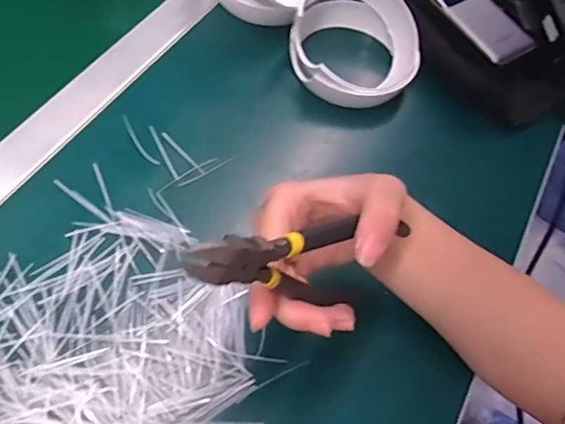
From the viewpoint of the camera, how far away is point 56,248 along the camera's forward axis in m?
0.352

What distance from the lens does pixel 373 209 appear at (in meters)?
0.242

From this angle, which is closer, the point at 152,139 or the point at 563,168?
the point at 152,139

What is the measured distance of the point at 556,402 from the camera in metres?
0.340

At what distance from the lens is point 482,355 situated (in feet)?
1.125

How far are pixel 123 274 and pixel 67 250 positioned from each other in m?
0.045

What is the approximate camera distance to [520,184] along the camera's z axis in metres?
0.527

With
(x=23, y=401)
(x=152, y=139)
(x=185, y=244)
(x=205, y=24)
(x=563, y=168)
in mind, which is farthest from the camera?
(x=563, y=168)

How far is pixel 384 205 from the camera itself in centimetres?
24.1

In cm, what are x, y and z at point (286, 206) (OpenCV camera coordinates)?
(0.2, -0.3, 26.2)

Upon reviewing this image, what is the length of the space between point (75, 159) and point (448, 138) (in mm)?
347

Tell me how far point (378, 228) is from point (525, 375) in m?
0.178

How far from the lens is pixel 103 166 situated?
387 mm

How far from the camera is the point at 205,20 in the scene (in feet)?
1.600

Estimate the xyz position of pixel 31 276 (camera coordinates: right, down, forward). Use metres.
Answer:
(-0.171, 0.044, 0.340)

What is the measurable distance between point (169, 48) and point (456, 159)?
0.301 meters

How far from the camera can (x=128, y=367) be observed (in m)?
0.320

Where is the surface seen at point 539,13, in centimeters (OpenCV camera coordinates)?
(24.1, -18.7, 48.0)

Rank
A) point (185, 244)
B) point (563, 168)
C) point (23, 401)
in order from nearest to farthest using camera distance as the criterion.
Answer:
point (23, 401) → point (185, 244) → point (563, 168)

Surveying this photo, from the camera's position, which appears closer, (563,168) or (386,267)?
(386,267)

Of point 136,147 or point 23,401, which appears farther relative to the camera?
point 136,147

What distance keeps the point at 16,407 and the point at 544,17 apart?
0.529 m

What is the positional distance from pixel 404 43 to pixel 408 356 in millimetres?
288
